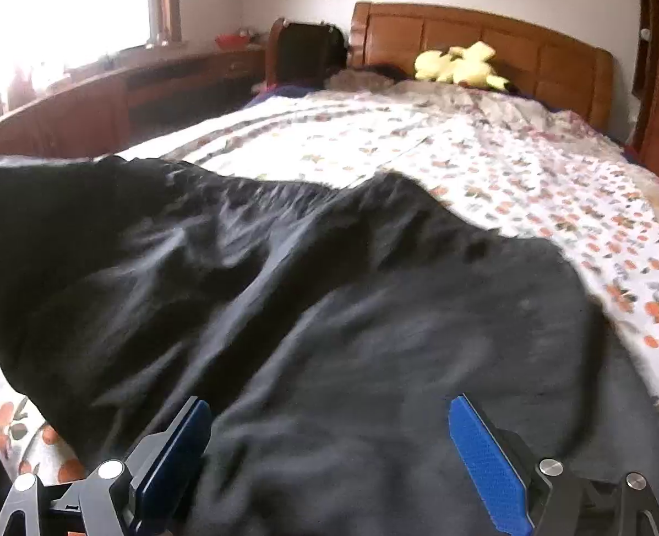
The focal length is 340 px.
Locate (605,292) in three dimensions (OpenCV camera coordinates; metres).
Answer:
(0.292, 0.016, 0.271)

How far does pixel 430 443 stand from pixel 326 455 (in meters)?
0.045

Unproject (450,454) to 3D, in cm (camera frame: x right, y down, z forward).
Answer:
(5.1, 7.6, 11.9)

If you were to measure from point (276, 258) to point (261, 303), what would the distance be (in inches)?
1.61

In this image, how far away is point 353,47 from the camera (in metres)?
1.677

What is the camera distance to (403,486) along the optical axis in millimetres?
109

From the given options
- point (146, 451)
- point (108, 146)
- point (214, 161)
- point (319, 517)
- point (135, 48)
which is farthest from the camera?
point (135, 48)

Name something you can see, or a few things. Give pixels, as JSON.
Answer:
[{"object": "wooden ledge", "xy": [73, 103]}]

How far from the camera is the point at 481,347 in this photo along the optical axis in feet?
0.550

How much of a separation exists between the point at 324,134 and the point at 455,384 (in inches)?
25.00

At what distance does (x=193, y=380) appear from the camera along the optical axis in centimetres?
14.8

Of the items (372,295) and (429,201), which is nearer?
(372,295)

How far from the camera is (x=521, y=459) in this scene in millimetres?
66

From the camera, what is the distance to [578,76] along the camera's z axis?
1196 millimetres

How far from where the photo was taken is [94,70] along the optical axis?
1144 millimetres

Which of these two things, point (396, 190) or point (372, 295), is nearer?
point (372, 295)

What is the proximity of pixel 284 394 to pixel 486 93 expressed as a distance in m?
1.592

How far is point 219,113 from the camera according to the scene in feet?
5.082
